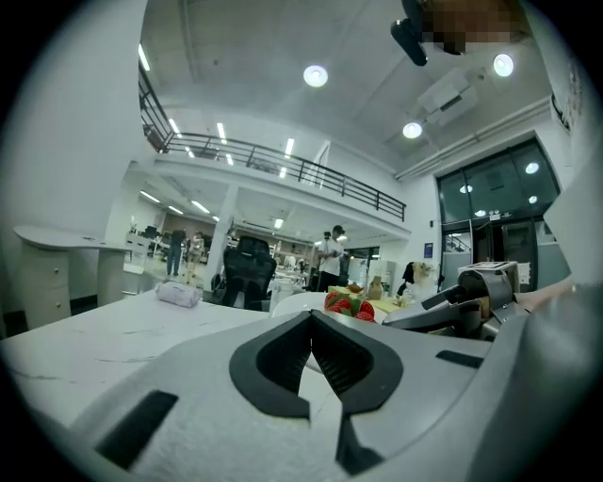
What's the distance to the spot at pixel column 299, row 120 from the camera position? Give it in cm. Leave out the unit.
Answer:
364.3
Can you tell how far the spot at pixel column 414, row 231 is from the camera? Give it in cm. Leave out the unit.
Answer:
419.9
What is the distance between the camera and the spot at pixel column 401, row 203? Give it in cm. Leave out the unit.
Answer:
459.6
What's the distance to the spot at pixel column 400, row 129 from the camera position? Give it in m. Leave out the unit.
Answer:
3.413
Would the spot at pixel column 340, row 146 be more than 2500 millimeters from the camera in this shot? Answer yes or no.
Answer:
yes
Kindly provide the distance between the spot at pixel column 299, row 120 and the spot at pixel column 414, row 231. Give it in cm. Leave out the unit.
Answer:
524.1
